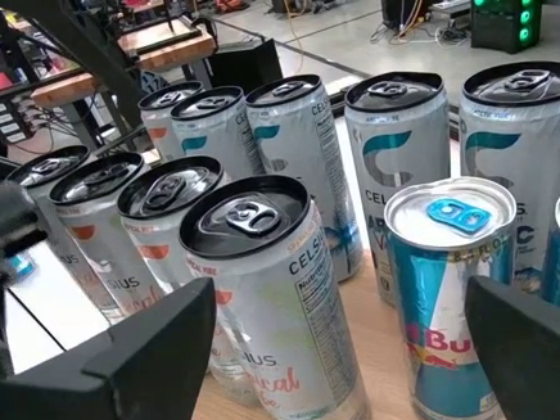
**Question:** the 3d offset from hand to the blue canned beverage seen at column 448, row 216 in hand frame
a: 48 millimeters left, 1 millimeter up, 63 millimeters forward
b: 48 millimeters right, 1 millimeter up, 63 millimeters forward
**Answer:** b

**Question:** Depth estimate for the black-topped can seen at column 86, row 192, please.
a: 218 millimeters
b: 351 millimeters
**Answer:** a

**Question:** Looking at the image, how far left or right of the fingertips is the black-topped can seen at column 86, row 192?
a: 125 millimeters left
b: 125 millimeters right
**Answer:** a

